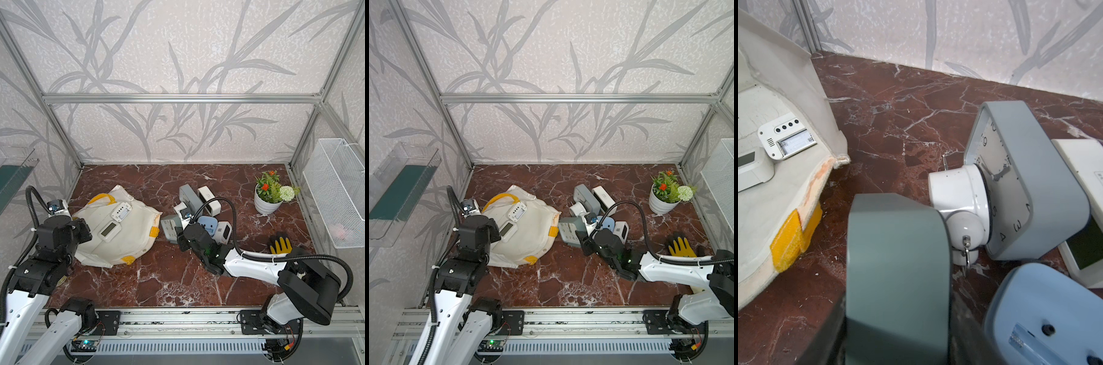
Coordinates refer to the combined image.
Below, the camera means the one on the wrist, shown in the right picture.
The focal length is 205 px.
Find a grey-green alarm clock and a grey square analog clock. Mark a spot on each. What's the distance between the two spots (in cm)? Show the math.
Grey-green alarm clock: at (897, 253), depth: about 7.4 cm
Grey square analog clock: at (1022, 176), depth: about 16.2 cm
Difference across the image: about 10.3 cm
Depth difference = 16.2 - 7.4 = 8.8 cm
Total distance = sqrt(difference across the image^2 + depth difference^2) = sqrt(10.3^2 + 8.8^2) = 13.5 cm
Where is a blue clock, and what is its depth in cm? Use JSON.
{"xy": [1054, 316], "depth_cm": 16.0}
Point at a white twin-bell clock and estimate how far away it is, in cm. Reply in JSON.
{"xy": [960, 196], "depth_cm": 19.0}
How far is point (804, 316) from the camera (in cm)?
21.1
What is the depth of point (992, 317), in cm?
16.8
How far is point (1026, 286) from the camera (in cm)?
17.4
